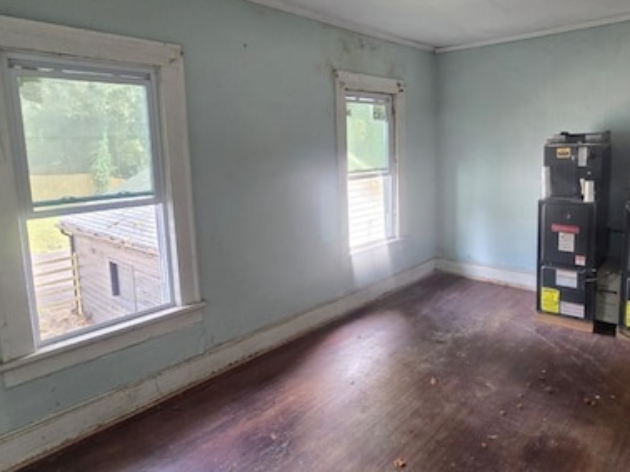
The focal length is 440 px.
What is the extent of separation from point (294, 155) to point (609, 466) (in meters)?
2.62

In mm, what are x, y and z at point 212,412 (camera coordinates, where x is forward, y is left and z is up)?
(2662, 567, -995)

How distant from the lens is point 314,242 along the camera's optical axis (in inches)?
143

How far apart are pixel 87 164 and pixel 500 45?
3.82 metres

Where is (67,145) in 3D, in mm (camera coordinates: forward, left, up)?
(2327, 1240, 468)

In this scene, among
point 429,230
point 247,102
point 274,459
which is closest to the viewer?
point 274,459

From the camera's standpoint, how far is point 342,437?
2.36 metres

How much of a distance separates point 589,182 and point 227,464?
3.07 meters

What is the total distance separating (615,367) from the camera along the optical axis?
2.81m

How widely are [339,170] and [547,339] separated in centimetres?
209

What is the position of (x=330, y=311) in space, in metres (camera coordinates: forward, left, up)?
(3.84, -0.16, -0.63)

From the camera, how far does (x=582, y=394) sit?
2.57m

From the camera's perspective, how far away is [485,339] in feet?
11.0

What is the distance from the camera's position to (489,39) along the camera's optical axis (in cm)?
414

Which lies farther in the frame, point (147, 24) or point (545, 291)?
point (545, 291)

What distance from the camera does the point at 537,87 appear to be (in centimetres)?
397

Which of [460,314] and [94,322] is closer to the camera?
[94,322]

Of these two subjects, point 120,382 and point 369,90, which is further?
point 369,90

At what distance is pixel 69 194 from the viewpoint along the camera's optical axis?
2.36m

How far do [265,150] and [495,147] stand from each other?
254 cm

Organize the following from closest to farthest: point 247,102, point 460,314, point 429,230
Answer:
point 247,102
point 460,314
point 429,230

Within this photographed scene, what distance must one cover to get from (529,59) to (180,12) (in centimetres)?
318

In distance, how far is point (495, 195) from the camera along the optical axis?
14.6 ft
